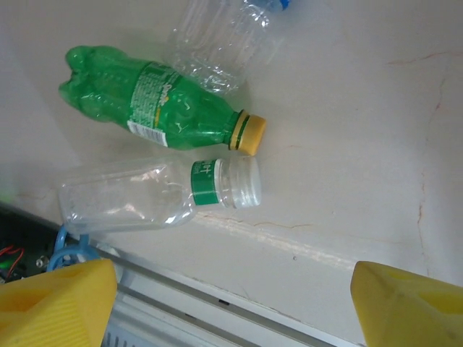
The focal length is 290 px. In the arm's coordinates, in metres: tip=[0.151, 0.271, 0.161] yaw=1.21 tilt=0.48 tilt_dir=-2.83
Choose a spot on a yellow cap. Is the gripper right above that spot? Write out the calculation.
Yellow cap: at (252, 135)
Where the gripper would land: (289, 198)
Gap right in the image ≈ -0.023 m
Gap up in the image ≈ 0.050 m
Image right, in the arm's axes = (cos(yaw), sin(yaw)) = (cos(1.21), sin(1.21)) = (0.353, 0.936)
Image up, in the arm's axes = (-sin(yaw), cos(yaw)) = (-0.936, 0.353)
Move = gap right × image right + gap up × image up = -0.023 × (0.353, 0.936) + 0.050 × (-0.936, 0.353) = (-0.055, -0.004) m
Goal = tip + move = (0.151, 0.271) + (-0.055, -0.004) = (0.096, 0.267) m
Length of the move = √((-0.055)² + (-0.004)²) = 0.055 m
Lined up (within 0.02 m)? 0.055 ≥ 0.02, so no
